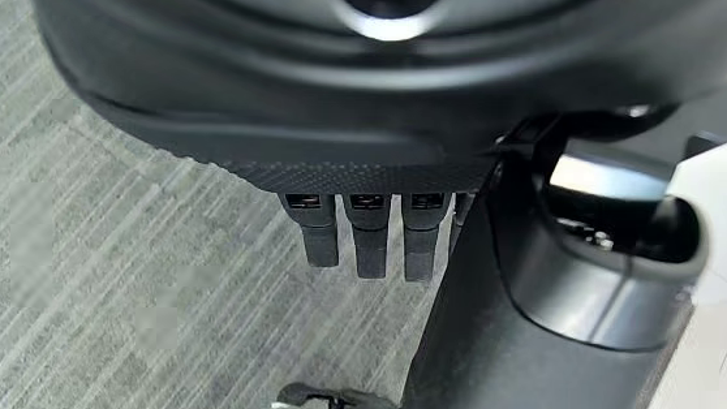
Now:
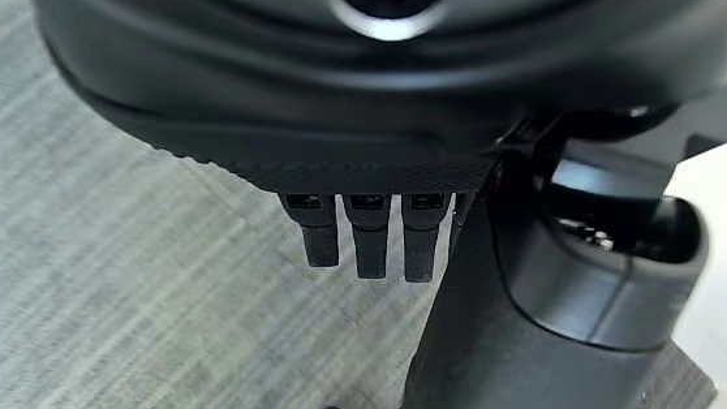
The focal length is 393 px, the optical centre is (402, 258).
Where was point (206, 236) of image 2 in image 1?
[116, 210]
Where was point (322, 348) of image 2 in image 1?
[273, 318]
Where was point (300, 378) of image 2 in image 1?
[253, 356]
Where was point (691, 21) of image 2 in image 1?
on the gripper
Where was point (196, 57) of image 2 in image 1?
on the gripper
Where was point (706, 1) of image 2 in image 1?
on the gripper
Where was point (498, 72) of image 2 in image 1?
on the gripper
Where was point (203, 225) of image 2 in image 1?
[111, 198]
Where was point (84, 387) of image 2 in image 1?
out of view
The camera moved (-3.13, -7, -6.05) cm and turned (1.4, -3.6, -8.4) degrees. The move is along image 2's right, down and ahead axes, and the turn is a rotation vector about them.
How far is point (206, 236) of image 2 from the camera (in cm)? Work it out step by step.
Match in image 1: (116, 210)
Lens distortion: small
With the camera's turn undone = (116, 210) rotated by (-1.4, 3.6, 8.4) degrees = (162, 184)
Parallax in y = 184 − 236 = -52 px
Pixels from centre = 184 − 258 = -74 px
Depth = (focal length × move down − pixels from centre × move ahead) / parallax = (393 × (-7) − (-74) × (-6.05)) / (-52) = (-2751 − 447.7) / (-52) = -3198.7 / (-52) = 61.5 cm
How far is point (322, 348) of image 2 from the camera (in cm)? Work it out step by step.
Match in image 1: (273, 318)
Lens distortion: small
With the camera's turn undone = (273, 318) rotated by (-1.4, 3.6, 8.4) degrees = (291, 309)
Parallax in y = 309 − 348 = -39 px
Pixels from centre = 309 − 258 = 51 px
Depth = (focal length × move down − pixels from centre × move ahead) / parallax = (393 × (-7) − 51 × (-6.05)) / (-39) = (-2751 − (-308.55)) / (-39) = -2442.45 / (-39) = 62.6 cm
